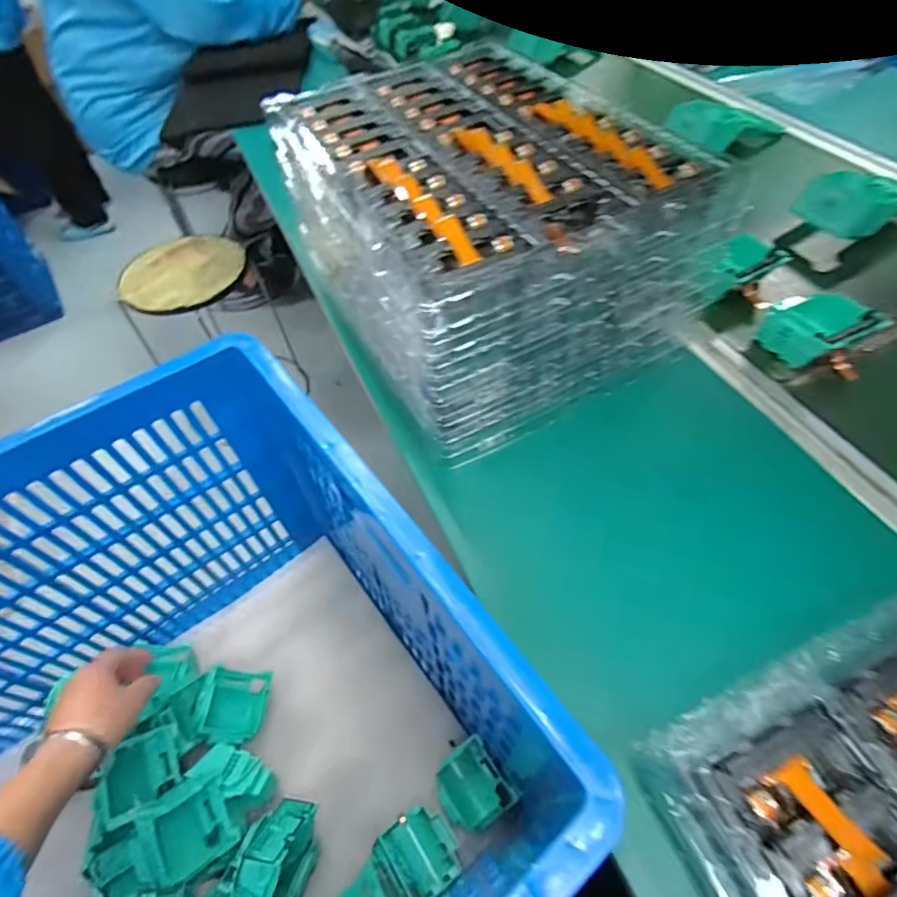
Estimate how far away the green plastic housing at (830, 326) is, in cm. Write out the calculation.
Opposite edges: (753, 338), (892, 320)
Real size ~ 13.4 cm
Size in pixels = sqrt((892 - 753)**2 + (338 - 320)**2) = 140 px
Focal length ~ 510 px
Distance = focal length * real size / size in pixels = 510 * 13.4 / 140 = 48.8 cm
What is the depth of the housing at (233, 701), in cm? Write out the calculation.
Opposite edges: (233, 669), (233, 745)
Real size ~ 9.0 cm
Size in pixels = 745 - 669 = 76 px
Distance = focal length * real size / size in pixels = 510 * 9.0 / 76 = 60.4 cm
